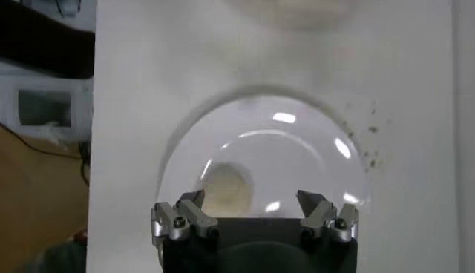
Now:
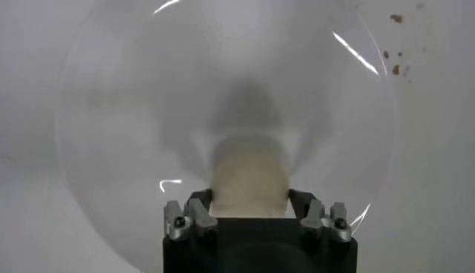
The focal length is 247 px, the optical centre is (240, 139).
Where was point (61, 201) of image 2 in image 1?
[149, 248]
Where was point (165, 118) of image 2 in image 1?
[219, 196]
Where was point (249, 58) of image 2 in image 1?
[274, 159]
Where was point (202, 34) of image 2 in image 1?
[245, 143]
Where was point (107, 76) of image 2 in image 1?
[185, 170]
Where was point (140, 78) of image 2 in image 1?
[205, 171]
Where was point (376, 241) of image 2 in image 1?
out of view
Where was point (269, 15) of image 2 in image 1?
[288, 131]
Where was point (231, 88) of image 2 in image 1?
[262, 178]
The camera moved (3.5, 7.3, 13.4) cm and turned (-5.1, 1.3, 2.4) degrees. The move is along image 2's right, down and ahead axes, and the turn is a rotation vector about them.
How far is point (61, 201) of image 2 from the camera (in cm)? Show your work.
Same point in image 1: (149, 248)
Lens distortion: small
With the camera's turn undone = (149, 248) rotated by (5.1, -1.3, -2.4) degrees = (150, 227)
Shift in x = 150 - 61 = 89 px
Pixels from centre = 150 - 240 = -90 px
Depth = (focal length * move right - pixels from centre * move ahead) / shift = (247 * 3.5 - (-90) * 13.4) / 89 = (864.5 - (-1206)) / 89 = 2070.5 / 89 = 23.3 cm
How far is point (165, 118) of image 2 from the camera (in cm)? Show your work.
Same point in image 1: (219, 196)
Lens distortion: small
With the camera's turn undone = (219, 196) rotated by (5.1, -1.3, -2.4) degrees = (216, 174)
Shift in y = 174 - 118 = 56 px
Pixels from centre = 174 - 139 = 35 px
Depth = (focal length * move down - pixels from centre * move ahead) / shift = (247 * 7.3 - 35 * 13.4) / 56 = (1803.1 - 469) / 56 = 1334.1 / 56 = 23.8 cm
